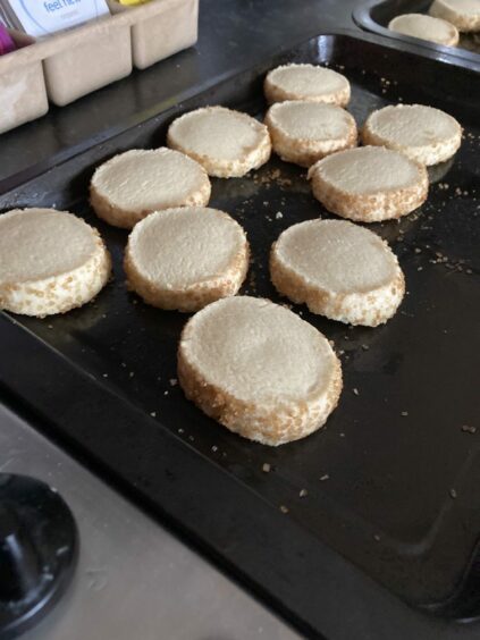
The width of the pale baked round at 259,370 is 52 mm.
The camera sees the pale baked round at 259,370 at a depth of 330 mm.
